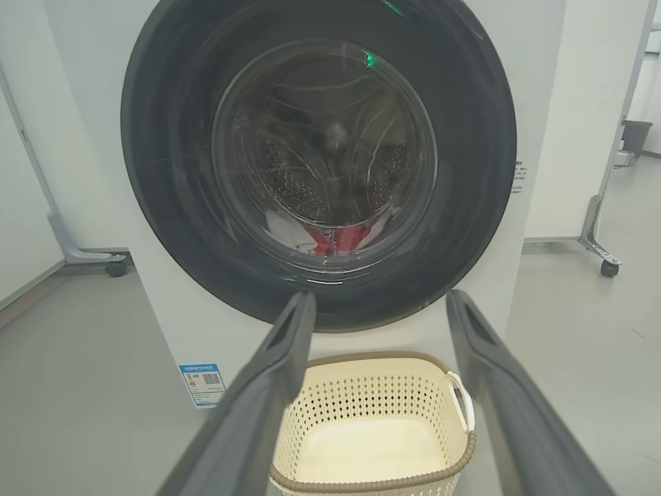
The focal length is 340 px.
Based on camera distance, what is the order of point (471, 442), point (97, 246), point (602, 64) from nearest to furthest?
point (471, 442)
point (602, 64)
point (97, 246)

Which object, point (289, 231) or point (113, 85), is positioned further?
point (289, 231)

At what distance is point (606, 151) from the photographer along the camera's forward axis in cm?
95.2

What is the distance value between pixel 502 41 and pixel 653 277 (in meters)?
1.098

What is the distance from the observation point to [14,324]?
0.964 m

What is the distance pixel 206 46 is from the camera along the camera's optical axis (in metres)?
0.374

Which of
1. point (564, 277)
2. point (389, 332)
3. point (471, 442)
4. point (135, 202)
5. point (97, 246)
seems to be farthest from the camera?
point (97, 246)

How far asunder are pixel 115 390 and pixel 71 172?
681 millimetres

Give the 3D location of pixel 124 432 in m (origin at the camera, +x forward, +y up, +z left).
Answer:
(0.631, -0.335, 0.372)

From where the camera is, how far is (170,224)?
1.494 feet

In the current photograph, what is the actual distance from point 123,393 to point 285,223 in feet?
1.686

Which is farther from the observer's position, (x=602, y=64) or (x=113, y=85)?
(x=602, y=64)

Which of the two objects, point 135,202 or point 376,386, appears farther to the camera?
point 376,386

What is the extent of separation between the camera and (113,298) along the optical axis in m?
1.059

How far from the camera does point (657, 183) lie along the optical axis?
1.915m

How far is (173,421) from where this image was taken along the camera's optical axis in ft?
2.111

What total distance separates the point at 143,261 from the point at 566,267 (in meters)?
1.200

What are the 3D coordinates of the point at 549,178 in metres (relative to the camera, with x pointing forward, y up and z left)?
(1.004, 0.227, -0.704)

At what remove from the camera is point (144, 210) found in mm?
451

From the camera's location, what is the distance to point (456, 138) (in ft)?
1.296

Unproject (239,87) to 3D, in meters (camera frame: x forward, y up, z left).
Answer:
(0.422, 0.190, 0.106)

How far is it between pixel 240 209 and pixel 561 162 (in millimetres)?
1005

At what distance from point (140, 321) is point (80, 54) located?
71.5 centimetres
